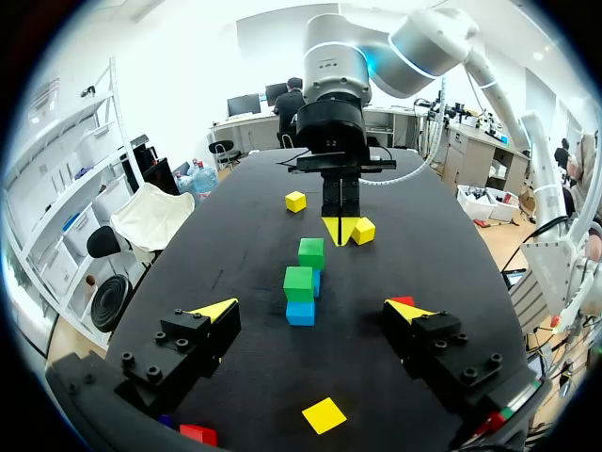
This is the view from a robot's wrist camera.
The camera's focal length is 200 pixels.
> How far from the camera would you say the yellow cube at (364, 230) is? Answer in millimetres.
Roughly 308 mm.
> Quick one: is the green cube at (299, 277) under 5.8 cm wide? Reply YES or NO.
YES.
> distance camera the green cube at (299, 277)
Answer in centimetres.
Roughly 21.6 cm.
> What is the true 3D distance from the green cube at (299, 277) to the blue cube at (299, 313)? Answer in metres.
Roughly 0.042 m.
